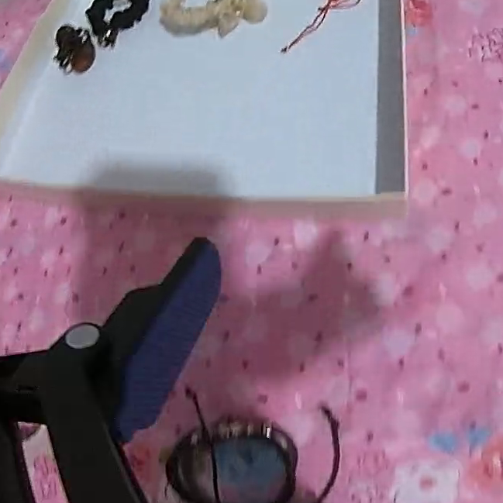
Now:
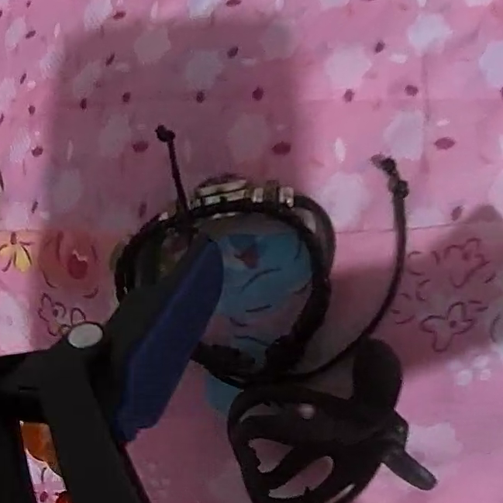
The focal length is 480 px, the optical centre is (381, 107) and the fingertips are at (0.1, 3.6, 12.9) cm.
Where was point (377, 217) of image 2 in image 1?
[322, 439]
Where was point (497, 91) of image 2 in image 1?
[396, 361]
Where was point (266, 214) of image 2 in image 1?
[256, 437]
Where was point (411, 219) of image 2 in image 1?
[342, 440]
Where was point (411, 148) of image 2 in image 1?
[341, 398]
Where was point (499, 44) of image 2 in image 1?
[398, 331]
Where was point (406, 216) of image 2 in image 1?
[339, 439]
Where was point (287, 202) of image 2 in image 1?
[268, 431]
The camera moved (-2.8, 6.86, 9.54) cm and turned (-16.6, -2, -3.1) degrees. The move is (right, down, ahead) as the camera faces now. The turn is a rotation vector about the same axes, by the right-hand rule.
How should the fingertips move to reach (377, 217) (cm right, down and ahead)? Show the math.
Same point in image 1: (322, 439)
Lens distortion: too large to triangulate
Depth ≈ 14.3 cm
Right of the camera = (x - centre x) × depth / focal length = (377 - 381) × 14.3 / 480 = -0.1 cm
Down from the camera = (y - centre y) × depth / focal length = (217 - 107) × 14.3 / 480 = 3.3 cm
From the fingertips = (right, down, depth) - fingertips = (-0.1, 3.3, 14.3) - (0.1, 3.6, 12.9) = (-0.2, -0.3, 1.4) cm
Between the fingers? maybe
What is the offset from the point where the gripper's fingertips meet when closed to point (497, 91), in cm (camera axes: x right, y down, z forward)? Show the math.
Same point in image 1: (396, 361)
Lens distortion: too large to triangulate
Depth ≈ 15.6 cm
Right of the camera = (x - centre x) × depth / focal length = (497 - 381) × 15.6 / 480 = 3.8 cm
Down from the camera = (y - centre y) × depth / focal length = (91 - 107) × 15.6 / 480 = -0.5 cm
From the fingertips = (right, down, depth) - fingertips = (3.8, -0.5, 15.6) - (0.1, 3.6, 12.9) = (3.7, -4.1, 2.7) cm
Between the fingers? no
